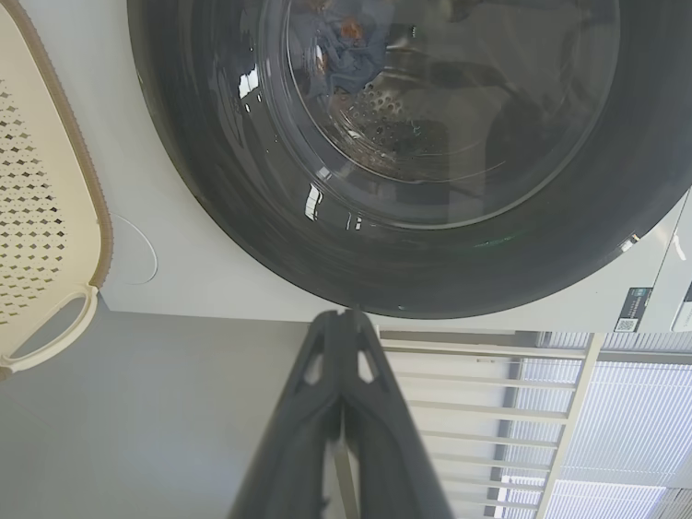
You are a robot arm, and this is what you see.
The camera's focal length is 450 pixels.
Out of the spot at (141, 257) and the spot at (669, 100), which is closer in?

That would be the spot at (669, 100).

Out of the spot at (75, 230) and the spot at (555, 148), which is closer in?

That would be the spot at (555, 148).

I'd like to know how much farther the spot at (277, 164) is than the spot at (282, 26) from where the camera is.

62 mm behind.

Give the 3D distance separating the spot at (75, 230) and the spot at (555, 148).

Straight line: 466 mm.

